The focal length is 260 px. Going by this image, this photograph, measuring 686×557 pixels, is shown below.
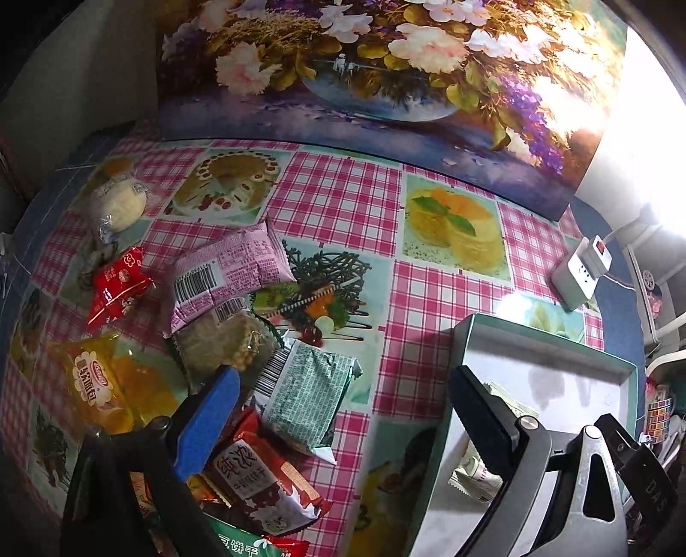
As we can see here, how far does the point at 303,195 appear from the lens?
9.35 inches

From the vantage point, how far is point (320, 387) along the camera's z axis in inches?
5.66

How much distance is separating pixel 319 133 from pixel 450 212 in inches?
6.76

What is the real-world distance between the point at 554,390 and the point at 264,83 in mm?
436

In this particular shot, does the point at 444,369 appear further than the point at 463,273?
No

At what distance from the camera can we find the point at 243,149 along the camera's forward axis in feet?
0.880

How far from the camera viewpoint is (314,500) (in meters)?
0.116

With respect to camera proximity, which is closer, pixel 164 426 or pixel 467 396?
pixel 164 426

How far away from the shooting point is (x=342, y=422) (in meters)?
0.159

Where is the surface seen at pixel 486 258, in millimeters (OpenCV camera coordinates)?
(140, -34, 224)

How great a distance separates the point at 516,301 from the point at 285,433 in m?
0.222

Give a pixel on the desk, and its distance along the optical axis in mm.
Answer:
[343, 202], 237 mm

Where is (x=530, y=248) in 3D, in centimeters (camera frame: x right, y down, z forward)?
(21.4, -5.1, 23.9)

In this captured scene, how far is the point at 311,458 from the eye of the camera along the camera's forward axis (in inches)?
5.76

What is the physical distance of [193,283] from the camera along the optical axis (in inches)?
6.14

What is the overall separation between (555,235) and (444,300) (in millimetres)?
225

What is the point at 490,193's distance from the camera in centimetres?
27.0

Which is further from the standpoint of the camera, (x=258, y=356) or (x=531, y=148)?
(x=531, y=148)
